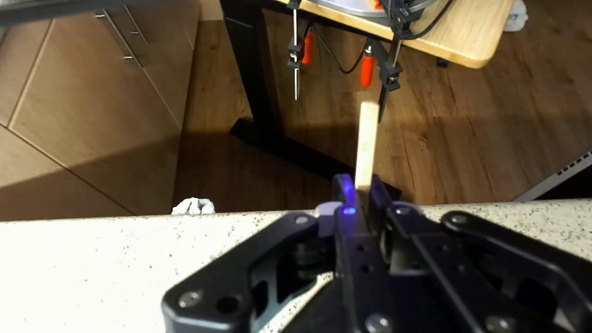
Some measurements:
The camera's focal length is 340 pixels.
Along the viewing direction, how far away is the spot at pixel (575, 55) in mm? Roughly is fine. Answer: 1479 mm
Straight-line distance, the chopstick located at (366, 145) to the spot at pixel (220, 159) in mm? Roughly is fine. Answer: 1206 mm
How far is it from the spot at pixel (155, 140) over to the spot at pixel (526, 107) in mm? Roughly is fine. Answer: 1411 mm
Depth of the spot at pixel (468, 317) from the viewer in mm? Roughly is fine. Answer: 72 mm
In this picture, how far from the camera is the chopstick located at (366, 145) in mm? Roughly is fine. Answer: 147 mm
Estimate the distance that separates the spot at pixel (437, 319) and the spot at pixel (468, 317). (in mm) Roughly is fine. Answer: 9 mm
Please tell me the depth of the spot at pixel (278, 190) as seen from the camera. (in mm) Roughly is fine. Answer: 1253 mm
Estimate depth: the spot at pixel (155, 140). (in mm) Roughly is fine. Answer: 1033 mm
